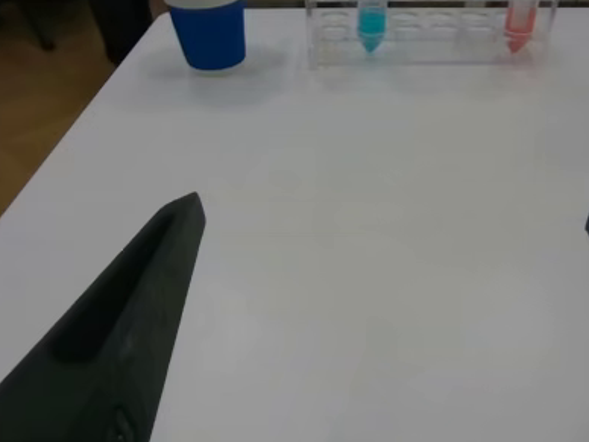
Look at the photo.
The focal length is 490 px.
Prompt: Is the point at 460,175 more in the foreground than the point at 205,386? Reply YES or NO.
Response: NO

Prompt: Report the point-to-point distance between the point at 15,64 and the point at 460,175. Tell me briefly.
Response: My estimate is 2.462 m.

Prompt: Does the camera see the point at 542,122 at a greater distance than the point at 11,55? Reply YES or NO.
Response: NO

Prompt: Distance of the point at 586,189 from the lens? Tell me briefly.
Response: About 0.331 m.

Prompt: How distant is the point at 586,189 from the point at 205,386? Tell me briefly.
Response: I get 0.288 m.

Prompt: How far does the point at 582,299 sit from the point at 542,122? Tell me briefly.
Response: Just about 0.195 m.

Prompt: What's the range from the camera to the point at 15,64? Tell me briefly.
Response: Estimated at 2.321 m.

